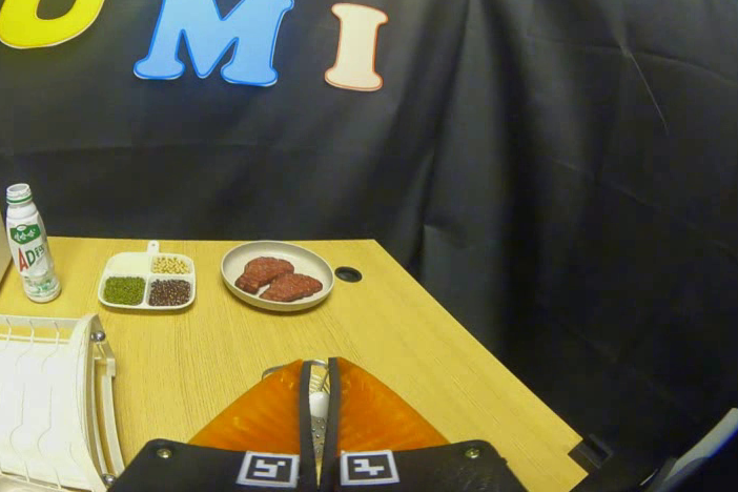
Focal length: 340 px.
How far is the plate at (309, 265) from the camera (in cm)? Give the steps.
Actual size: about 20.1 cm
Edge pixels: (222, 265), (332, 287)
Size in the image = sqrt((332 - 222)^2 + (287 - 265)^2) = 112 px
Depth = focal length * actual size / size in the image = 340 * 20.1 / 112 = 61.0 cm
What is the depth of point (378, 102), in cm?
91.2
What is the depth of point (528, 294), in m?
0.80
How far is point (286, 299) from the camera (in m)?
0.52
